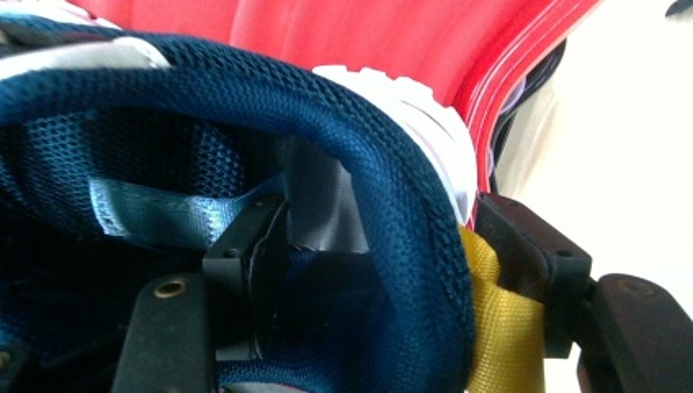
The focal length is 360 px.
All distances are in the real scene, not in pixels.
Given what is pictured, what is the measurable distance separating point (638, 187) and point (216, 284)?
1.529ft

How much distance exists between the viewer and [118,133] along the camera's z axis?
0.256 ft

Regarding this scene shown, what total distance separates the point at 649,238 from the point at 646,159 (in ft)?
0.283

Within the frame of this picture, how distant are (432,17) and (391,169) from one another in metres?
0.106

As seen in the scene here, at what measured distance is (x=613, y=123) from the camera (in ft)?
1.257

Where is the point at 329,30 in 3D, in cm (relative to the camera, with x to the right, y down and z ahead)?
(-0.7, -6.6, 14.1)

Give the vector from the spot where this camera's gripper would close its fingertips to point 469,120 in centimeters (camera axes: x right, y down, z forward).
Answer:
(4.1, -3.9, 3.2)

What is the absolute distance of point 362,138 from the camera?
6.8cm

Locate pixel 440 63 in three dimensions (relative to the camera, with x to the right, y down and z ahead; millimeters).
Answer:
(39, -55, 147)

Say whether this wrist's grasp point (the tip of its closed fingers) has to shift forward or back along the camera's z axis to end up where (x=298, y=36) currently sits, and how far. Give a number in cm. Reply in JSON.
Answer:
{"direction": "forward", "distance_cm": 2.5}

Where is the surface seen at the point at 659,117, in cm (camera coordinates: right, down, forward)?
(32.7, -8.3, 36.8)

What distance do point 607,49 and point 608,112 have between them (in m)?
0.066

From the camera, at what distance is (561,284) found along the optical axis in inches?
2.70

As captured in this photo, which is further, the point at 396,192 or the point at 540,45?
the point at 540,45

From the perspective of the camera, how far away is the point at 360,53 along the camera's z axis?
0.147 meters

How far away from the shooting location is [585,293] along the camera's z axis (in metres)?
0.069

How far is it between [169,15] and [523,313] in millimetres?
145

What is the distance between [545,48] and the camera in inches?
5.43

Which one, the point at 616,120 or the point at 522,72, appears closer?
the point at 522,72

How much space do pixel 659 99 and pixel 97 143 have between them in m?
0.486

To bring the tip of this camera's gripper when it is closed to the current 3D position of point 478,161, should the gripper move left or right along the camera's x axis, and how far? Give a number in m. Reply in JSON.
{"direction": "right", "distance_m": 0.046}

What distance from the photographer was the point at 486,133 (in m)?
0.148

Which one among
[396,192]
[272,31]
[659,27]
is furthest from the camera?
[659,27]

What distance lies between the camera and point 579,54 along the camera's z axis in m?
0.386

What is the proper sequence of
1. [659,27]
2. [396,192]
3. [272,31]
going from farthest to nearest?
[659,27], [272,31], [396,192]

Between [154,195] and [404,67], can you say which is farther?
[404,67]

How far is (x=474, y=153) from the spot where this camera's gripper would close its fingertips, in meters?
0.059
